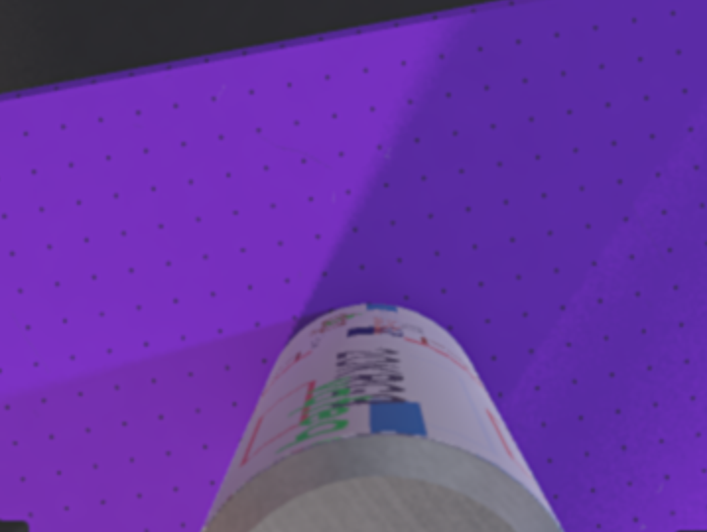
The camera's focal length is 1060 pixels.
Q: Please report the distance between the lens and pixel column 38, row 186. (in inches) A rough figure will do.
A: The depth is 10 in.
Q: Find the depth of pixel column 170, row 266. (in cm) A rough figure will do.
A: About 26 cm.
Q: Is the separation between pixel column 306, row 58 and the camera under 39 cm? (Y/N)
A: Y
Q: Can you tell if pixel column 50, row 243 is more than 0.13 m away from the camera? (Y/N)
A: Y
